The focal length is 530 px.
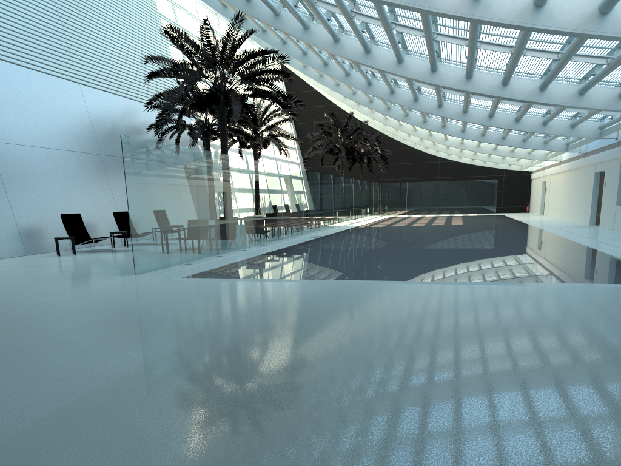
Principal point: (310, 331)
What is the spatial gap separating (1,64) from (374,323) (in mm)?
16121

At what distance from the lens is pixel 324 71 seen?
20840 mm

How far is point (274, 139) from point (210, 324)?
23610 millimetres

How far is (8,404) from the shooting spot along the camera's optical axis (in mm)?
3756

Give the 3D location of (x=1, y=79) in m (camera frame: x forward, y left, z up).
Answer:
(15.74, 9.20, 7.49)

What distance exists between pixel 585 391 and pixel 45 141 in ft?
59.5

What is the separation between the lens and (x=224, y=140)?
16.9m

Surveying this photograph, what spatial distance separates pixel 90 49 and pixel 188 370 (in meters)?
20.5

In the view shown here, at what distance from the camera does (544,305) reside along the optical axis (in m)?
6.67

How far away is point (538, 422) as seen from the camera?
10.6 feet

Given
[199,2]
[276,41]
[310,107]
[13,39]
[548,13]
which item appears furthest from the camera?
[310,107]

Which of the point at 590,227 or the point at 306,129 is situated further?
the point at 306,129

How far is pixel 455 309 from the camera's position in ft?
21.6

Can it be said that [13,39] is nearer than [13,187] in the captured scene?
No

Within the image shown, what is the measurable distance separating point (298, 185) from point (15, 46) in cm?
1037

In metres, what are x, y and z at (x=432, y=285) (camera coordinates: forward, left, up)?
(8.40, -1.94, 0.73)

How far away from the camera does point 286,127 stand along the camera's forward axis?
1712 inches

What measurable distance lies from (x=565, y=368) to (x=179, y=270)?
8727 mm

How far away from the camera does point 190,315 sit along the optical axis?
6.62 m

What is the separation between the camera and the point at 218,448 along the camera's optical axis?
300 centimetres

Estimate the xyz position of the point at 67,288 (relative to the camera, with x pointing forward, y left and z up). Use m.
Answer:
(9.04, 4.15, 0.73)

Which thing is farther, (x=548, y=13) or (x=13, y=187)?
(x=13, y=187)

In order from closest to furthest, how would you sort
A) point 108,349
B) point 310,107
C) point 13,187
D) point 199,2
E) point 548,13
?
1. point 108,349
2. point 548,13
3. point 13,187
4. point 199,2
5. point 310,107
